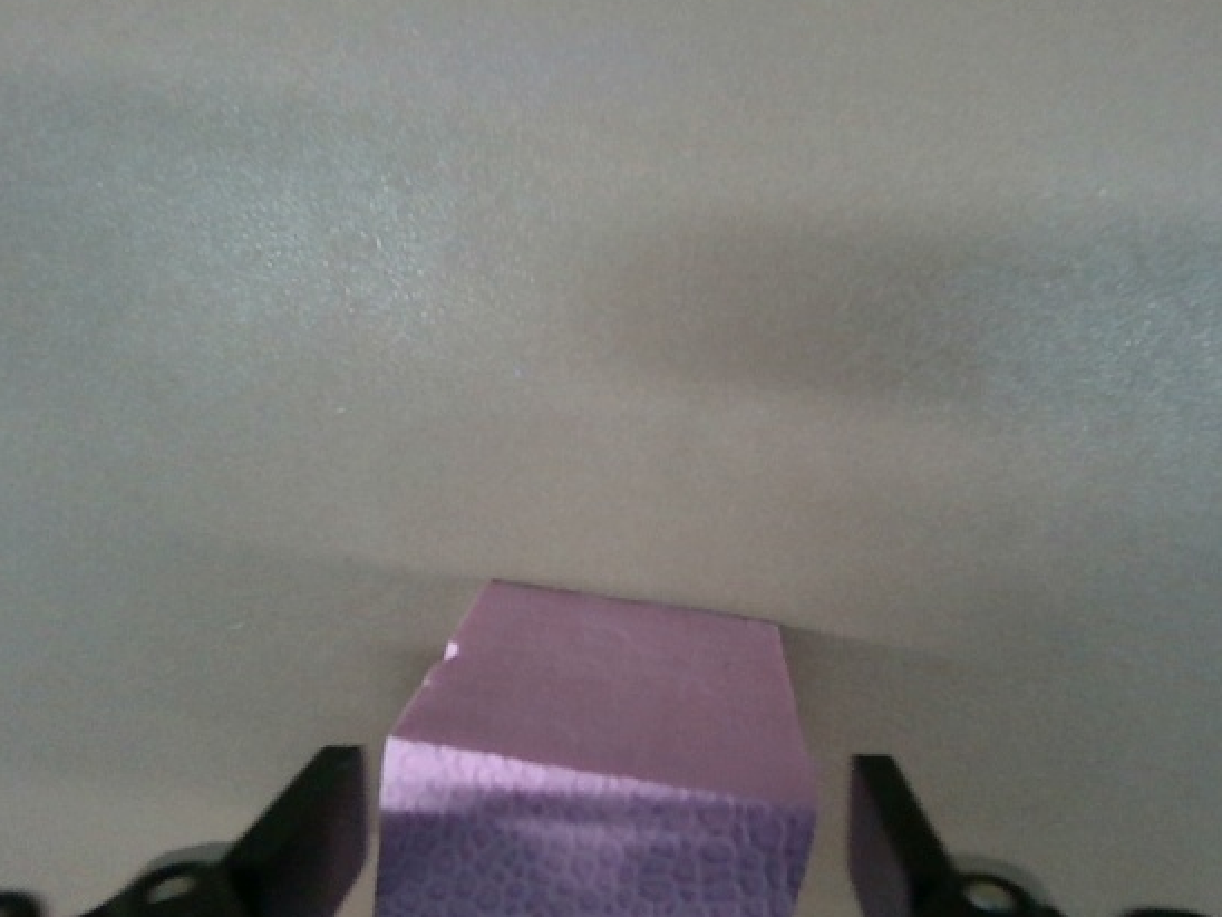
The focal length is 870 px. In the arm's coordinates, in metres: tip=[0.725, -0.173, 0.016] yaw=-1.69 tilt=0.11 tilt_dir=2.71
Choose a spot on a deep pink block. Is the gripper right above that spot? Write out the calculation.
Deep pink block: at (598, 799)
Where the gripper would land: (608, 802)
Gap right in the picture ≈ 0.003 m
Gap up in the picture ≈ 0.026 m
Picture right, in the arm's axes = (cos(yaw), sin(yaw)) = (cos(-1.69), sin(-1.69)) = (-0.119, -0.993)
Picture up, in the arm's axes = (-sin(yaw), cos(yaw)) = (0.993, -0.119)
Move = gap right × picture right + gap up × picture up = 0.003 × (-0.119, -0.993) + 0.026 × (0.993, -0.119) = (0.025, -0.006) m
Goal = tip + move = (0.725, -0.173) + (0.025, -0.006) = (0.750, -0.179) m
Length of the move = √(0.025² + (-0.006)²) = 0.026 m
Lined up (within 0.02 m)? 0.026 ≥ 0.02, so no
